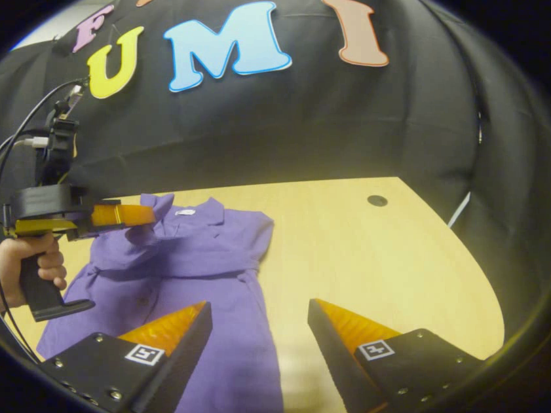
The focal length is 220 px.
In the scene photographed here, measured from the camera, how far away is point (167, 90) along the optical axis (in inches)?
17.88

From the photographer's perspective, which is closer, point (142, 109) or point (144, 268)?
point (144, 268)

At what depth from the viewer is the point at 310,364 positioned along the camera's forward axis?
0.165 meters

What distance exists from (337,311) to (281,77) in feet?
1.721

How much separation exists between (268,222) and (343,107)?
1.255 feet

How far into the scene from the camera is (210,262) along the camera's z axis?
0.965 feet

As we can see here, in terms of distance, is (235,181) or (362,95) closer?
(362,95)

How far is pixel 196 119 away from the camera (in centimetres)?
50.1

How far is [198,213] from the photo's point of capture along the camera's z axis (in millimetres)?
491

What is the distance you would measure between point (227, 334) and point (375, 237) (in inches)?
11.17

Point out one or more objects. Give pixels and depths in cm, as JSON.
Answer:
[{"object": "table", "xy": [394, 262], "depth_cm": 27.5}, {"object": "garment", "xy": [204, 275], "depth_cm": 28.6}]

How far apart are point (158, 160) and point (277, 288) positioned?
0.566 meters

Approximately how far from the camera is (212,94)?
45.8 cm

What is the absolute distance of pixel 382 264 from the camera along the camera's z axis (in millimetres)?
278

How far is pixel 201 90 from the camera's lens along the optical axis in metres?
0.453

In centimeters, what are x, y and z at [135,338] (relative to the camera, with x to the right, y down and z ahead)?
(-7.3, 8.1, 7.2)

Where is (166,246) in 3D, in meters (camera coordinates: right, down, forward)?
(-0.194, 0.082, 0.335)
